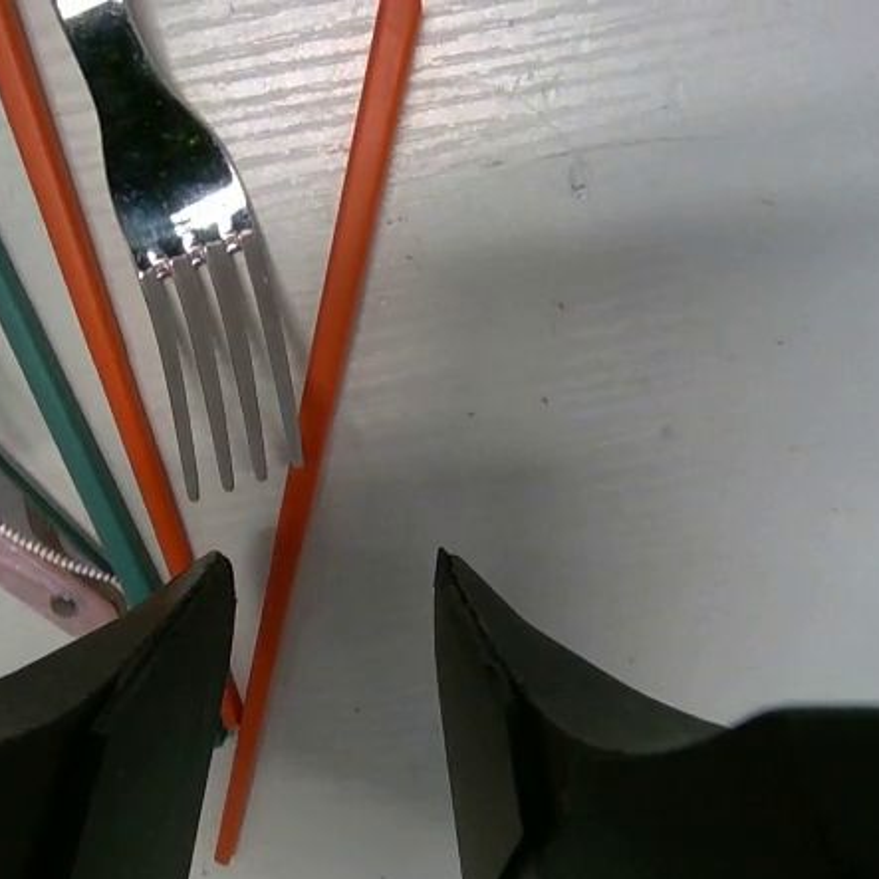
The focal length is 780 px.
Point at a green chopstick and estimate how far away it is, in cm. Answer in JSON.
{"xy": [68, 425], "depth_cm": 15.3}
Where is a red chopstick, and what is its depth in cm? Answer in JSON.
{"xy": [393, 44], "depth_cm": 12.6}
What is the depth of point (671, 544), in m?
0.154
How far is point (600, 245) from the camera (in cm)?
13.6
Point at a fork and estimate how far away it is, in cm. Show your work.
Position in the image: (181, 203)
Edge pixels: (129, 249), (252, 215)
Span in the image = sqrt((252 - 129)**2 + (249 - 215)**2) = 128 px
Real span ~ 2.4 cm
Distance = focal length * real span / span in the image = 780 * 2.4 / 128 = 14.6 cm
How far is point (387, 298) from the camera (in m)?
0.142
